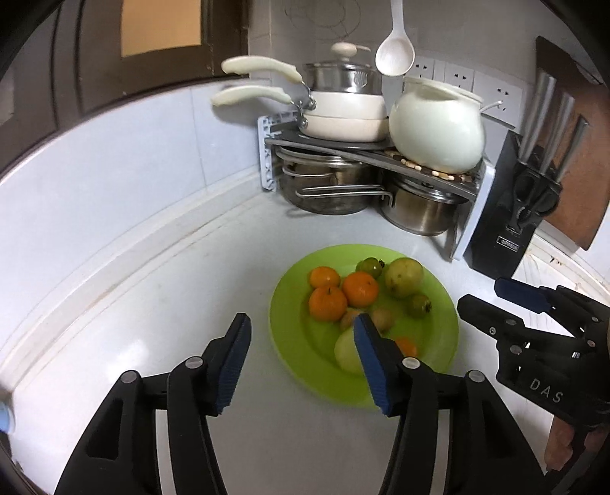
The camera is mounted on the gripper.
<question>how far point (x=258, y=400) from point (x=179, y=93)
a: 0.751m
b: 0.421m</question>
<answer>b</answer>
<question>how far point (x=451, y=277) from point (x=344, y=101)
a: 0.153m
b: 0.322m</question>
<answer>b</answer>
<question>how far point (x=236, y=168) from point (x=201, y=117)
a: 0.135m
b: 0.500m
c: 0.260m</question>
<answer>a</answer>
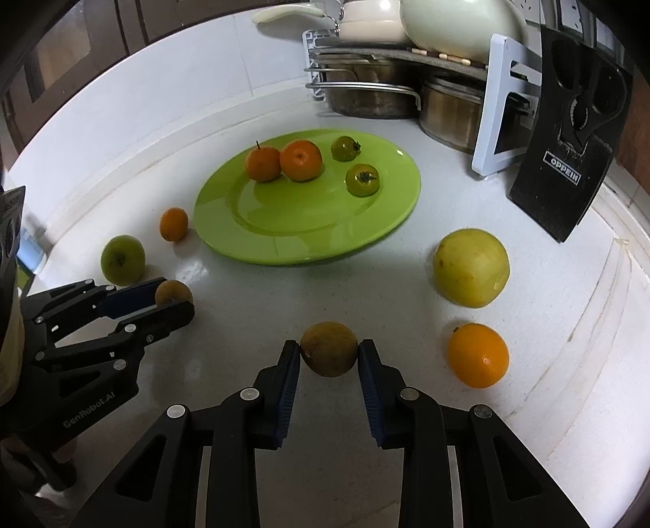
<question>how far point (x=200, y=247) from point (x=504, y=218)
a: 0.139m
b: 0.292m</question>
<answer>b</answer>
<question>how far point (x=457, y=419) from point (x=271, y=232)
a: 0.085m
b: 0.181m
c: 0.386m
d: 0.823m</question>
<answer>b</answer>
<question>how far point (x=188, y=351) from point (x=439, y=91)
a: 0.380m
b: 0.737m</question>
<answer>a</answer>
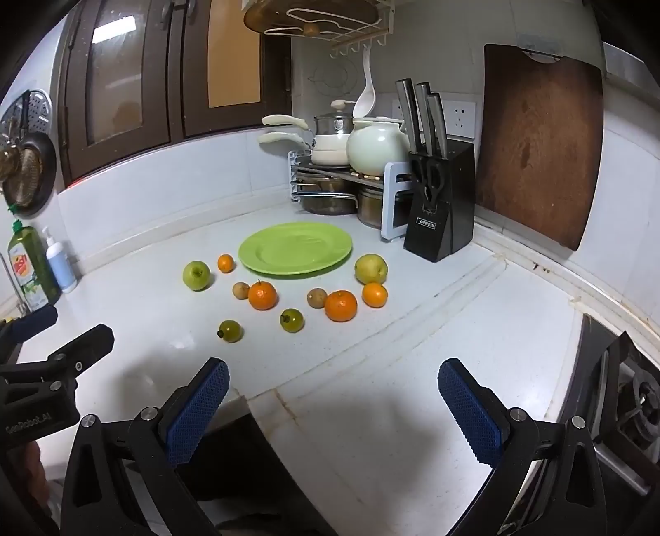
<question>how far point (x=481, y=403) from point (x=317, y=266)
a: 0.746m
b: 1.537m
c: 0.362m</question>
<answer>c</answer>
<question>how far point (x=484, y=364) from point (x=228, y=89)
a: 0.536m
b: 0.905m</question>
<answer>b</answer>
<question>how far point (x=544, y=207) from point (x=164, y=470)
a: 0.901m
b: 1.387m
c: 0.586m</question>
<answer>c</answer>
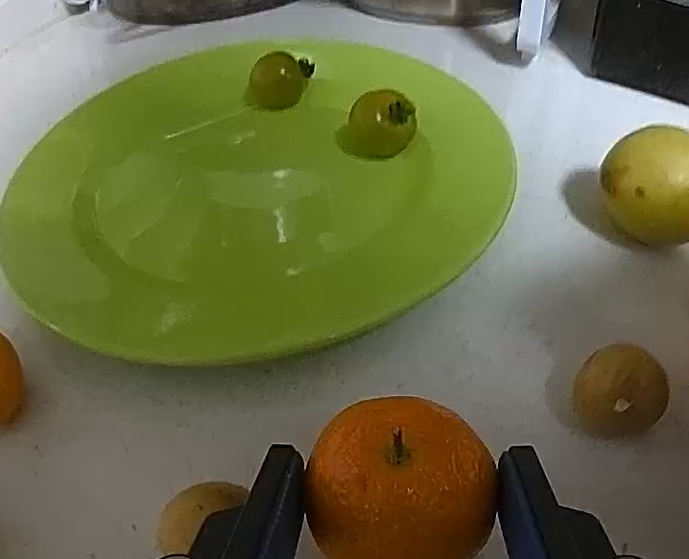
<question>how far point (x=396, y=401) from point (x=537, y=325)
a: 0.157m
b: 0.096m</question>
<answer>b</answer>
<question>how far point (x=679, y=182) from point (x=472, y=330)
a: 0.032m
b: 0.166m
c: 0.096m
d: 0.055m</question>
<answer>c</answer>
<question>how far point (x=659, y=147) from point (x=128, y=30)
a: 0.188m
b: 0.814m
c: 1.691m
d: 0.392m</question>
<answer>d</answer>
